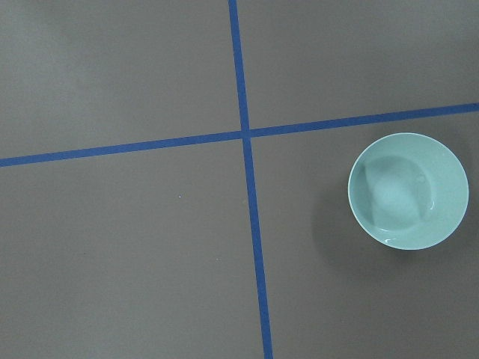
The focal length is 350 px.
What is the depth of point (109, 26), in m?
0.43
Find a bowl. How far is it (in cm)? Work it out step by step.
Position in the image: (408, 187)
Edge pixels: (408, 133), (408, 249)
Apparent span = 249 − 133 = 116 px
Physical span ≈ 12.6 cm
Distance from the camera = focal length × physical span ÷ apparent span = 350 × 12.6 ÷ 116 = 38.0 cm
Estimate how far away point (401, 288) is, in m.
0.39
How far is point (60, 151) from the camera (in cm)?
42.5
